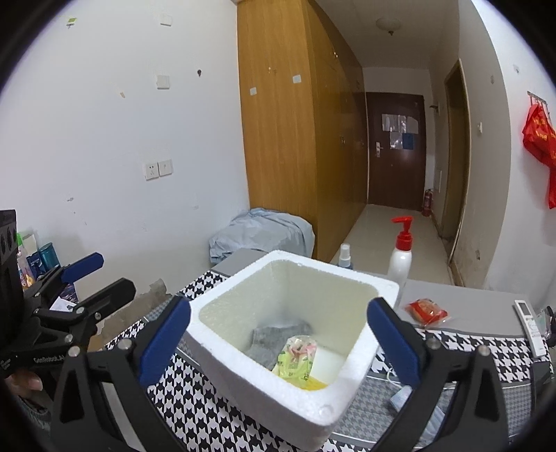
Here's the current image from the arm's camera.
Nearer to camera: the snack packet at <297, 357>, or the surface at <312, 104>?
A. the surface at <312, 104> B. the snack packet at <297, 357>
B.
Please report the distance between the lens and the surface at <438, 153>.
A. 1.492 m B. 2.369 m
B.
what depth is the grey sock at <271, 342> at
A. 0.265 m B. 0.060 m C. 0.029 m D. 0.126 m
A.
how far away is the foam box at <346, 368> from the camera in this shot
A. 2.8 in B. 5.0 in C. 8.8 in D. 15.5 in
B.
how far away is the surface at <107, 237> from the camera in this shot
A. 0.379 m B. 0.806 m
B.
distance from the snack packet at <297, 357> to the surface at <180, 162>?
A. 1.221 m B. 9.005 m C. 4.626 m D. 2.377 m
A.
